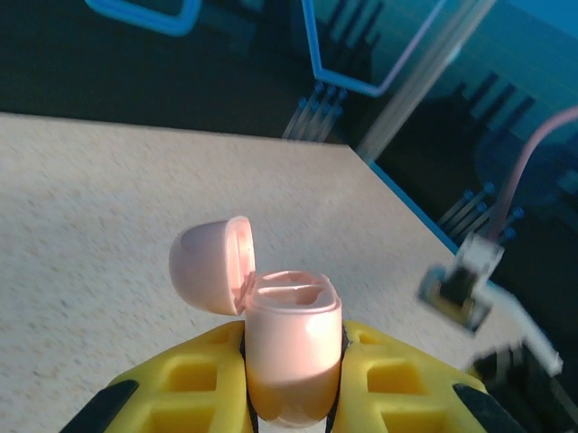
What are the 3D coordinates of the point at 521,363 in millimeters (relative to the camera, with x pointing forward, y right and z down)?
(183, 122, 78)

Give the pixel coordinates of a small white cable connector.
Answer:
(480, 256)

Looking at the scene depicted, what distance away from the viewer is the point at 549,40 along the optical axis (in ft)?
2.072

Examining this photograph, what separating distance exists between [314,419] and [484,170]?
0.778 meters

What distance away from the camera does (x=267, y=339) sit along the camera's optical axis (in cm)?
7.1

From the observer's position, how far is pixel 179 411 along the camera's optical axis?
0.059m

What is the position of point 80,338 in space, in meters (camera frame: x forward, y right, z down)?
(0.273, -0.163, 0.096)

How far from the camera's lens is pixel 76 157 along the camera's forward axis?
410 mm

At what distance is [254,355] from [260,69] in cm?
55.9

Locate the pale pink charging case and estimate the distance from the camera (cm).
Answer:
[293, 347], 7.0 cm

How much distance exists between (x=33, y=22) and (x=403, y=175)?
74.4cm

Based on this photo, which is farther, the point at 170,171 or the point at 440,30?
the point at 440,30

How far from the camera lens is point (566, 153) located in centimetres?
62.5

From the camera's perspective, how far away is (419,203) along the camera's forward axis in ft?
2.727

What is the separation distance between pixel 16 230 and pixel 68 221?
0.138ft

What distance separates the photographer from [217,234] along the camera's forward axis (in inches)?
3.39

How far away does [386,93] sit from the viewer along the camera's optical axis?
794mm

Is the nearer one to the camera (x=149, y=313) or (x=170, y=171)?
(x=149, y=313)

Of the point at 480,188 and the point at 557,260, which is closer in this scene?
the point at 557,260
